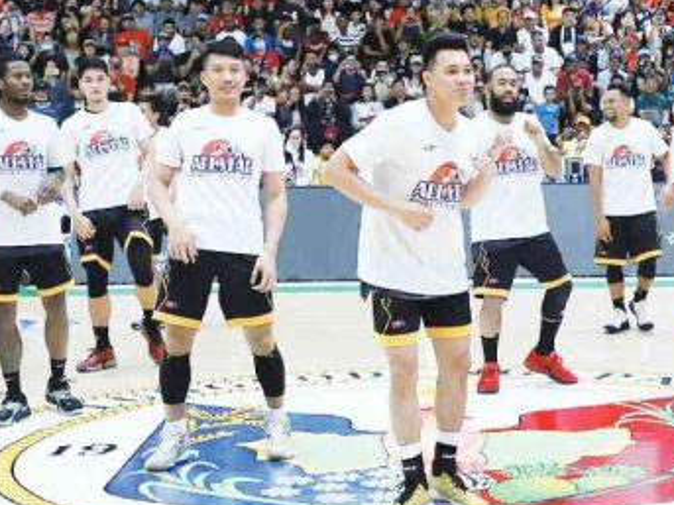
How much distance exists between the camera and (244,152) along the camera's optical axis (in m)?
5.74

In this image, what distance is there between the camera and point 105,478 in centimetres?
553

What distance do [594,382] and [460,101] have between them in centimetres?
317

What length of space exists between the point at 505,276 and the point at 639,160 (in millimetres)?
2347

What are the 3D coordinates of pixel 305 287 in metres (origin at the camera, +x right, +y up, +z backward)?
(-0.30, -0.34, -12.91)

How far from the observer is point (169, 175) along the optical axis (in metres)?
5.79

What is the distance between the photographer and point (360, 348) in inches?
354

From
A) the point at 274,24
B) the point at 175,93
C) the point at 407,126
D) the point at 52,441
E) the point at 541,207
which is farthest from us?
the point at 274,24

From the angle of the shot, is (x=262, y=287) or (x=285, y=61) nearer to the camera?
(x=262, y=287)

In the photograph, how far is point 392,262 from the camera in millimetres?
4822

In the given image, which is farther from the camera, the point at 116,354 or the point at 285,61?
the point at 285,61

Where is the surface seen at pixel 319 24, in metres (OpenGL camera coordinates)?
(-0.25, 3.29, -19.10)

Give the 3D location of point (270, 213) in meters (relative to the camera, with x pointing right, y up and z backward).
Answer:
(-0.28, 0.17, -5.65)

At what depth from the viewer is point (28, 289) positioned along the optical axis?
44.0 feet

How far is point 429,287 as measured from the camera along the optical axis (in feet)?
15.7

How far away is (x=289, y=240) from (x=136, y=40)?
592cm

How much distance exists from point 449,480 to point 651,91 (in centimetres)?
1226

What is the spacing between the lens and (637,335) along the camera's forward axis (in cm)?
935

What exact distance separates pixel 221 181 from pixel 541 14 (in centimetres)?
1368

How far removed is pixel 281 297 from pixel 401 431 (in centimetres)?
742

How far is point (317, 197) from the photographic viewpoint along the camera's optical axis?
44.9ft

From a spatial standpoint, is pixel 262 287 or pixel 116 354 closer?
pixel 262 287

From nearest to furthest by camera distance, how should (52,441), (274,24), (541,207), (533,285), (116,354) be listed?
(52,441)
(541,207)
(116,354)
(533,285)
(274,24)
